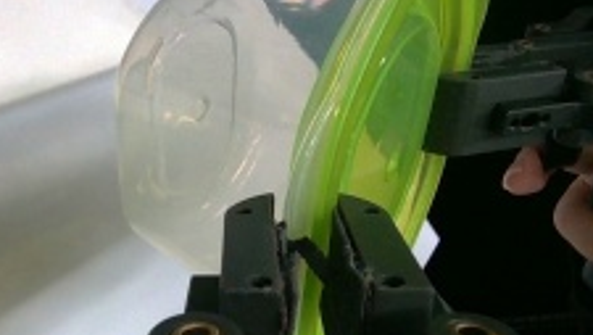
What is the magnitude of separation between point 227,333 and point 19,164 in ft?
0.804

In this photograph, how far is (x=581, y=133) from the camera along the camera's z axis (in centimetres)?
17.6

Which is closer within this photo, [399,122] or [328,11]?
[328,11]

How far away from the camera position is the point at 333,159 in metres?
0.105

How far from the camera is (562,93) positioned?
7.00 inches

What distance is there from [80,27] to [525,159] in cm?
25.1

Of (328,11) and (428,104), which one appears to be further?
(428,104)

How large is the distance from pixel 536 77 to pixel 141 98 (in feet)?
0.375

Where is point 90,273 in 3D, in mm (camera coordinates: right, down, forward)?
(-103, 52, 274)

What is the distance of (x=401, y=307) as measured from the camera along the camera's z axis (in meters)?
0.073

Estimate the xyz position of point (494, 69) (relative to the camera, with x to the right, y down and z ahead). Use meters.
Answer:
(0.057, -0.028, 0.176)

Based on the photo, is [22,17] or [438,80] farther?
[22,17]

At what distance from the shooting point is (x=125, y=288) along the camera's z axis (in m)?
0.283

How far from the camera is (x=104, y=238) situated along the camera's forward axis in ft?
0.950

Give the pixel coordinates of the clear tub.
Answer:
(217, 109)

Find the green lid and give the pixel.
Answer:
[375,109]

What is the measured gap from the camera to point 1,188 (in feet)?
0.860

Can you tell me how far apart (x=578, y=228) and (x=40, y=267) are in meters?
0.236

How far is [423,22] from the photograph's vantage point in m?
0.152
